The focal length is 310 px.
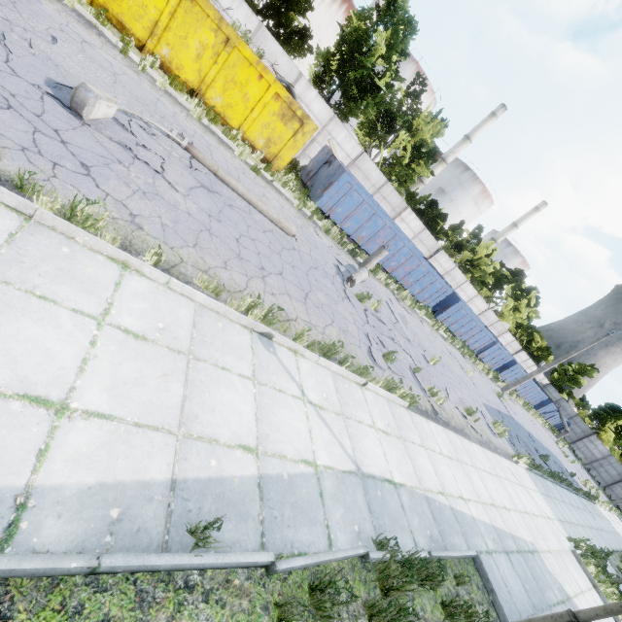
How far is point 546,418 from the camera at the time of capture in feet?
132

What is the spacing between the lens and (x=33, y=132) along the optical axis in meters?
4.24

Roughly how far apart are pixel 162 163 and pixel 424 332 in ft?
46.9

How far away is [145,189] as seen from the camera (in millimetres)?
5406

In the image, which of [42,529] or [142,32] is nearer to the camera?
[42,529]

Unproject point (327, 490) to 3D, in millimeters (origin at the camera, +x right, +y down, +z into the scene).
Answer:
(211, 2363, 4098)

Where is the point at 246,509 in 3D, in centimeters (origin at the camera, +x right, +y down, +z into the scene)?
(-65, 199, 311)

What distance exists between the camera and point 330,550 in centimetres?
355

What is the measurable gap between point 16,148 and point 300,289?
5.39 m

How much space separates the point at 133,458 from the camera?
8.72 ft

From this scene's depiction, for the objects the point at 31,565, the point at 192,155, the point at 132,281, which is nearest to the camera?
the point at 31,565

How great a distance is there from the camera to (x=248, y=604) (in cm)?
261

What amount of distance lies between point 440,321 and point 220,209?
65.8 feet

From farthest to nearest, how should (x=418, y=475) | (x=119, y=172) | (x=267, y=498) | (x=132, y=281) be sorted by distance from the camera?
(x=418, y=475)
(x=119, y=172)
(x=132, y=281)
(x=267, y=498)

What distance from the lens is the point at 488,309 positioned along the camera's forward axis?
112 feet

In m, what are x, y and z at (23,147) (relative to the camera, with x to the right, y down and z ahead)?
(-3.64, -2.08, 3.95)

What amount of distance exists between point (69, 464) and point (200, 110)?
36.6ft

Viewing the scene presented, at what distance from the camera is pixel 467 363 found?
21.6 meters

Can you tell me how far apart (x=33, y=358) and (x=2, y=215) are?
1703 mm

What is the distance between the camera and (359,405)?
620 centimetres

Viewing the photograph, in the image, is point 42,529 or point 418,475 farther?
point 418,475

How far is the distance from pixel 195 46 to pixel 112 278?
36.1 ft

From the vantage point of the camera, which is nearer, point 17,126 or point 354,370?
point 17,126
